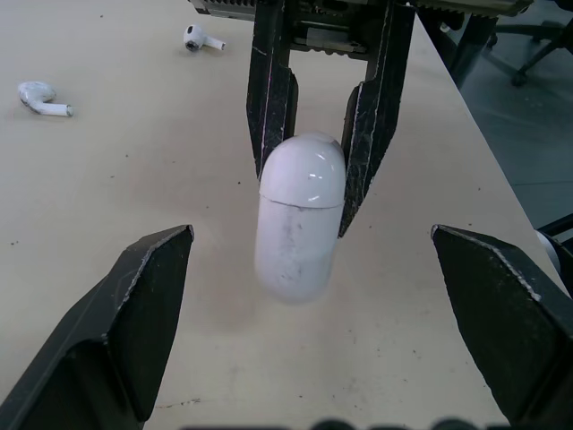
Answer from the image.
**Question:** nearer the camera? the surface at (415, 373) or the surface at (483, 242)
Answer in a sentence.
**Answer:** The surface at (483, 242) is the nearer one.

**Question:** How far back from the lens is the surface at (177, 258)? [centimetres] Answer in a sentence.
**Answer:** It's 8.6 cm away.

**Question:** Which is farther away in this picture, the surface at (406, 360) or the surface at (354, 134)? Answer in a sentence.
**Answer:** The surface at (406, 360) is further.

